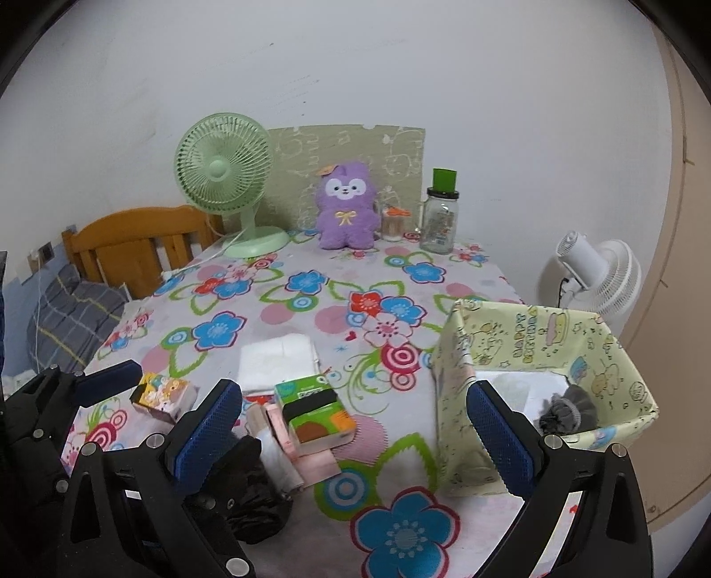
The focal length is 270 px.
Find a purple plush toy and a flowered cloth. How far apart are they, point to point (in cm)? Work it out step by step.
Purple plush toy: pixel (347, 207), depth ~ 56.9 cm
Flowered cloth: pixel (311, 289), depth ~ 45.5 cm
Offset across the image ~ 19.4 cm
Depth offset = 56.9 - 45.5 = 11.4 cm
Straight-line distance = sqrt(offset across the image**2 + depth offset**2) = sqrt(19.4**2 + 11.4**2) = 22.5 cm
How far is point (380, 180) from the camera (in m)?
0.644
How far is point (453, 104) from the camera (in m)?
0.511
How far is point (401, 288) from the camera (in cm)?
46.0
